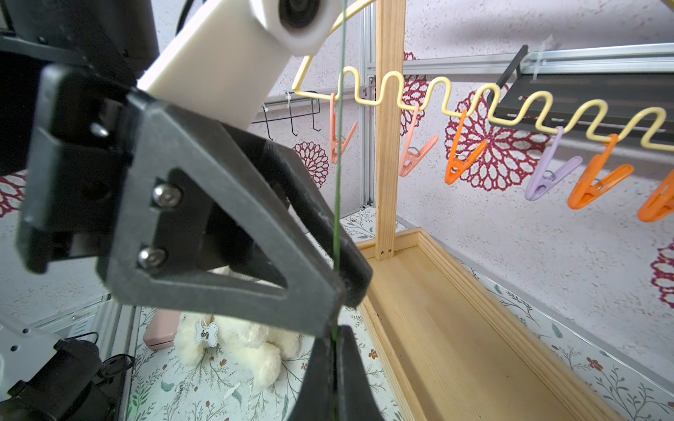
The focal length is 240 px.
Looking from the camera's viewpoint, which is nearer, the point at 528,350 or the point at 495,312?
the point at 528,350

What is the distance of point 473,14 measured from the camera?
1.517ft

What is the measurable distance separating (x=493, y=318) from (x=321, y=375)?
514 mm

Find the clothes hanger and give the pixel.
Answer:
(394, 75)

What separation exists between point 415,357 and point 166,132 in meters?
0.471

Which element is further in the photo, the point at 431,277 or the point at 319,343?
the point at 431,277

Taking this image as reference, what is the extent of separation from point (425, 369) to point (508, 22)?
583 mm

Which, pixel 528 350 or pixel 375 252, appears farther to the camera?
pixel 375 252

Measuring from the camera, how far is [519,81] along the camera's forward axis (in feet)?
1.313

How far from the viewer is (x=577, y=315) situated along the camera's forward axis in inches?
18.14

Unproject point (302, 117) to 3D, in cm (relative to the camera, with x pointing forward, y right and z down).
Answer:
(67.8, -9.0, -23.8)

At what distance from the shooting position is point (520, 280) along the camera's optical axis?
539 mm

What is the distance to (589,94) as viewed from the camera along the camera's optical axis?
0.327m

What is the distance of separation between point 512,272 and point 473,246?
0.096 m

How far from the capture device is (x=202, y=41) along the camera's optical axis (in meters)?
0.087

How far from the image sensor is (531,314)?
0.467 m

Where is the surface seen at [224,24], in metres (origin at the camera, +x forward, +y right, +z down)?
(0.089, -0.042, -0.064)

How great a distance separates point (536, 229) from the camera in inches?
19.01

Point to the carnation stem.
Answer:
[339,164]
